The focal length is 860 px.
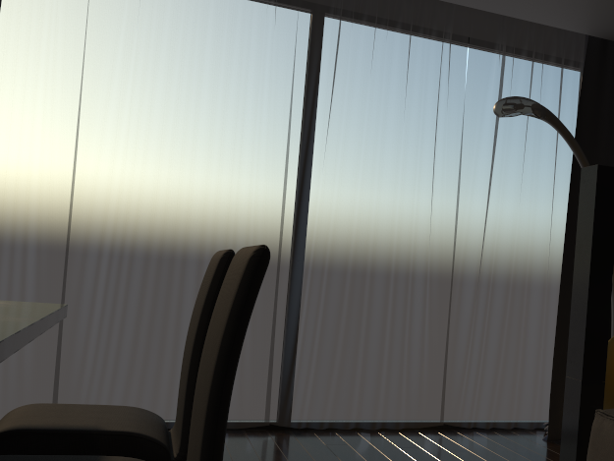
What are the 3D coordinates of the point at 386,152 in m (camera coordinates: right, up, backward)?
(0.48, 0.47, -5.29)

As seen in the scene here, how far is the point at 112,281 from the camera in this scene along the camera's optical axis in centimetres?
485

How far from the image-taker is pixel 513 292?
549 centimetres

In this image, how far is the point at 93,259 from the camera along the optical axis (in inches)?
189

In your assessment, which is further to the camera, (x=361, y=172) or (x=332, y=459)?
(x=361, y=172)

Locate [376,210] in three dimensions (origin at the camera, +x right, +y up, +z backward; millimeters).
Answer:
(422, 120, -5283)

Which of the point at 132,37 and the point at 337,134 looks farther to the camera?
the point at 337,134

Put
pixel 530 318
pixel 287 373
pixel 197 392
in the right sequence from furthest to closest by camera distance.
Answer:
pixel 530 318 > pixel 287 373 > pixel 197 392

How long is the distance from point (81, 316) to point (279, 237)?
1117mm

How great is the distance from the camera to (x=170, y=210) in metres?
4.94

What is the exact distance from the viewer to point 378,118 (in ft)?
17.2

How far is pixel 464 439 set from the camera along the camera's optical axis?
5033mm

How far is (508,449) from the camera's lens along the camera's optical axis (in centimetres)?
478

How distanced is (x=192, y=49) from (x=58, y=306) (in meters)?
2.51

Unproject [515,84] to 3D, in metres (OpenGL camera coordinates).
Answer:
(1.35, 0.96, -5.55)

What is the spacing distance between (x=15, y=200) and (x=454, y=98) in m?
2.54

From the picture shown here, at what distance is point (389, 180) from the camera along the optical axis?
207 inches

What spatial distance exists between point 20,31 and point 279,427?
2493 mm

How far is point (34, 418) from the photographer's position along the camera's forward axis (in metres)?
2.39

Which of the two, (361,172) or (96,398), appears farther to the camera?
(361,172)

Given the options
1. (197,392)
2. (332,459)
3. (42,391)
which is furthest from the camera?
(42,391)

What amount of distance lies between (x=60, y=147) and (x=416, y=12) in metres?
2.19

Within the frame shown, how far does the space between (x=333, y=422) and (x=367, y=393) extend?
0.26 meters
